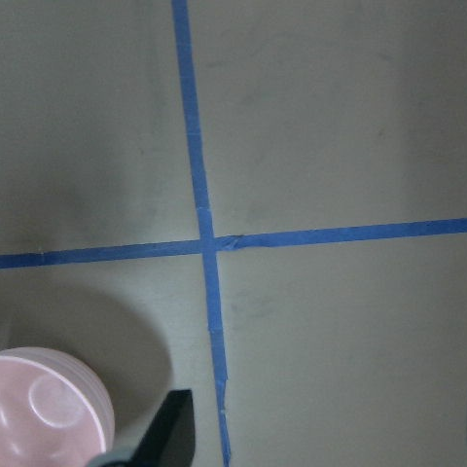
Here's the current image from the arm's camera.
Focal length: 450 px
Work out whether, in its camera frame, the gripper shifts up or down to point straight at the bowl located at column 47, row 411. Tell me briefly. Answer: Needs to go down.
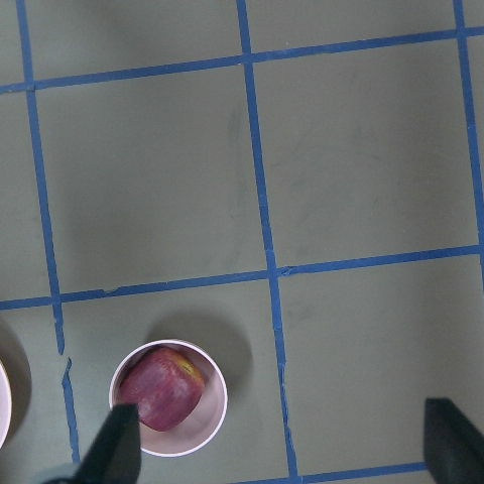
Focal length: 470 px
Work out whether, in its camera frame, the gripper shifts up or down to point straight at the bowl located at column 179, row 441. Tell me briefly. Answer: Needs to go down.
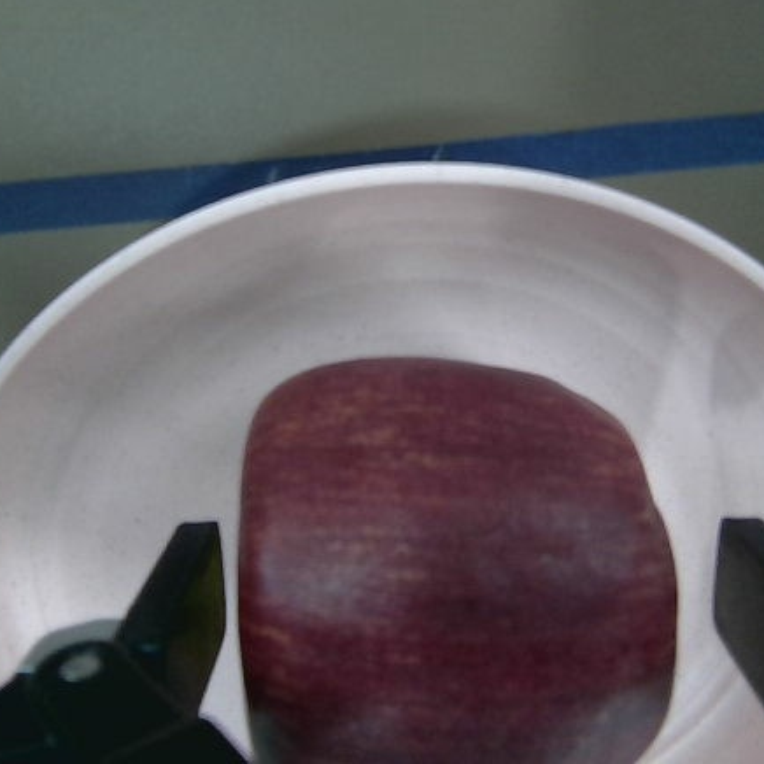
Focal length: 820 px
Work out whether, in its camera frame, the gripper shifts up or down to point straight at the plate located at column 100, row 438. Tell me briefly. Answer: Needs to go up.
